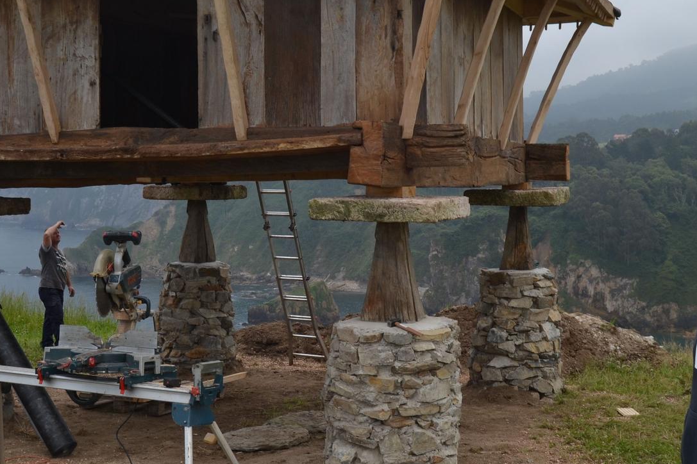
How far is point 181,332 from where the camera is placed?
12.5 metres

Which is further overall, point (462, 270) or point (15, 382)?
point (462, 270)

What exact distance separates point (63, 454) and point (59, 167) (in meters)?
2.81

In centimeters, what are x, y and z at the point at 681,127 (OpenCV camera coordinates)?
(2852, -899, 7237)

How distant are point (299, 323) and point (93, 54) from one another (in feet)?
26.1

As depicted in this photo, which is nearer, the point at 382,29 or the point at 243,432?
the point at 382,29

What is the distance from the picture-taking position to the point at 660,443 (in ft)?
27.6

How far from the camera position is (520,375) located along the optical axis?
34.9 feet

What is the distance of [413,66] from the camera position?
658 centimetres

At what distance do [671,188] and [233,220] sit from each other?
31484mm

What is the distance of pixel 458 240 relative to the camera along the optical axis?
5560cm

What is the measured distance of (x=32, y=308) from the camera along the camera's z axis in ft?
55.8

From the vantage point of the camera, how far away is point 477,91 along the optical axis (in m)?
9.21

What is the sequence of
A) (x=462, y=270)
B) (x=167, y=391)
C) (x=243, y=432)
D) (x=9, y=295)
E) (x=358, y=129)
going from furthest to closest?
(x=462, y=270)
(x=9, y=295)
(x=243, y=432)
(x=358, y=129)
(x=167, y=391)

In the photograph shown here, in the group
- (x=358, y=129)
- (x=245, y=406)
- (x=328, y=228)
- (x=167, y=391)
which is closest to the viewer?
(x=167, y=391)

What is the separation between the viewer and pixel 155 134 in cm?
756

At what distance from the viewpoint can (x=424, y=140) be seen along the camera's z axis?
6.96m

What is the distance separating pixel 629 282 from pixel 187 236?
42279 mm

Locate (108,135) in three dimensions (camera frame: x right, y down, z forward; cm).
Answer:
(-221, -89, 779)

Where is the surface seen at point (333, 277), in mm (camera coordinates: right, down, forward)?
(-1167, 3402, 64449)

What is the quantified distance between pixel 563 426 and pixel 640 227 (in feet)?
145

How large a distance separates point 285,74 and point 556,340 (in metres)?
5.55

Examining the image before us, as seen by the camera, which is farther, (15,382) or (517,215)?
(517,215)
